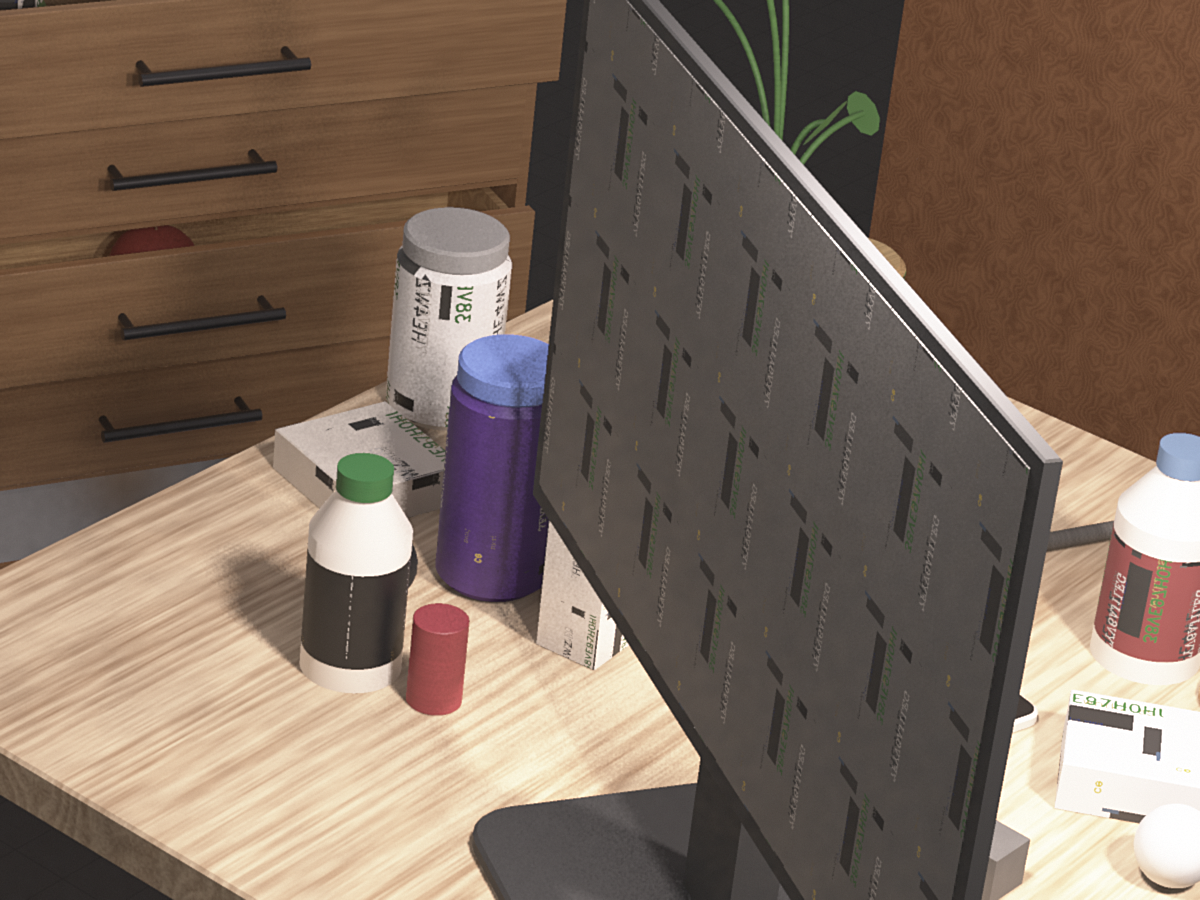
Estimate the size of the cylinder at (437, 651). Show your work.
Real span ≈ 6.0 cm
Endpoints: (432, 715), (442, 603)
Span in pixels = sqrt((442 - 432)^2 + (715 - 603)^2) = 112 px
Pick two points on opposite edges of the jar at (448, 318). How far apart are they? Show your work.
Real span ≈ 13.3 cm
Endpoints: (438, 429), (458, 208)
Span in pixels = sqrt((458 - 438)^2 + (429 - 208)^2) = 222 px
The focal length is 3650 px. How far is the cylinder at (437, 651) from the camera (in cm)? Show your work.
Distance from the camera = focal length * real span / span in pixels = 3650 * 6.0 / 112 = 195.5 cm
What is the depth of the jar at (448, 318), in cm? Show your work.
Distance from the camera = focal length * real span / span in pixels = 3650 * 13.3 / 222 = 218.7 cm
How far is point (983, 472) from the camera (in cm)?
143.2
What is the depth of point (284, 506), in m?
2.11
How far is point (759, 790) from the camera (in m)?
1.68
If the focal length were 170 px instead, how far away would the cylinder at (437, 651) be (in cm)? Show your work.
Distance from the camera = focal length * real span / span in pixels = 170 * 6.0 / 112 = 9.1 cm
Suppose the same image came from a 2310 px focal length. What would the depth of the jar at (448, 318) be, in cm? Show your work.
Distance from the camera = focal length * real span / span in pixels = 2310 * 13.3 / 222 = 138.4 cm
